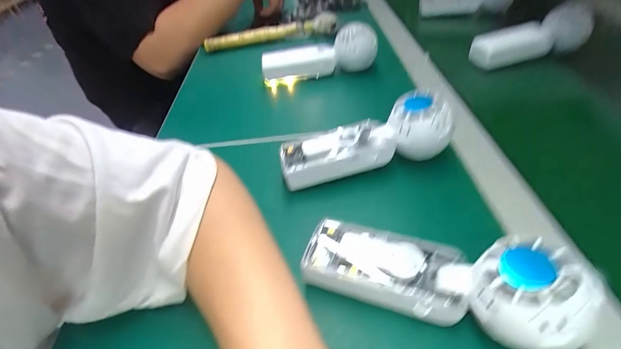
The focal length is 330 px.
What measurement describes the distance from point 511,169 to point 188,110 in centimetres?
73.9

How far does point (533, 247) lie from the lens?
0.632 ft

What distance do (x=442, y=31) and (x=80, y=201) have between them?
29.65 inches

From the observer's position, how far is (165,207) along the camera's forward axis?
0.681 ft

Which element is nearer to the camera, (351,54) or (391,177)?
(391,177)

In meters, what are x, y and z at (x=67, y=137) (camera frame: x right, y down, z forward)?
(-0.143, -0.022, 0.192)

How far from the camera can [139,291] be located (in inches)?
8.71

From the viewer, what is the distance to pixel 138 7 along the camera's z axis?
0.581 m

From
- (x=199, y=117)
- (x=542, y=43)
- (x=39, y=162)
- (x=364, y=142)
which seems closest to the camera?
(x=39, y=162)

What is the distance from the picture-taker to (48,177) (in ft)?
0.569

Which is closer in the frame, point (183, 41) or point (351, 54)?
point (351, 54)

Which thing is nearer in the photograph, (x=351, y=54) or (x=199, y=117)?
(x=351, y=54)

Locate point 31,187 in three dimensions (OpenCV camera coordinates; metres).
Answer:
(-0.144, 0.007, 0.168)

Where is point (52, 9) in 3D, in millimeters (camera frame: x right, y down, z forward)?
(-515, -330, 652)

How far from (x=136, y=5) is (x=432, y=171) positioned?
1.918 feet

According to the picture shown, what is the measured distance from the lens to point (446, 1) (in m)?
0.650

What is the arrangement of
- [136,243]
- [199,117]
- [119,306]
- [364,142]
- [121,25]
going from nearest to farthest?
[136,243] < [119,306] < [364,142] < [121,25] < [199,117]

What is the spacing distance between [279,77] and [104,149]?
1.071ft

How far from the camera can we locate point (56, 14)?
654 mm

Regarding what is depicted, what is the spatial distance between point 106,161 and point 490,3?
788mm

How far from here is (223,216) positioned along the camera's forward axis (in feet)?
0.771

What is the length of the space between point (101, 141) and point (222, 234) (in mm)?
97

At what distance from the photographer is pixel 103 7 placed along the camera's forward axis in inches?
23.54
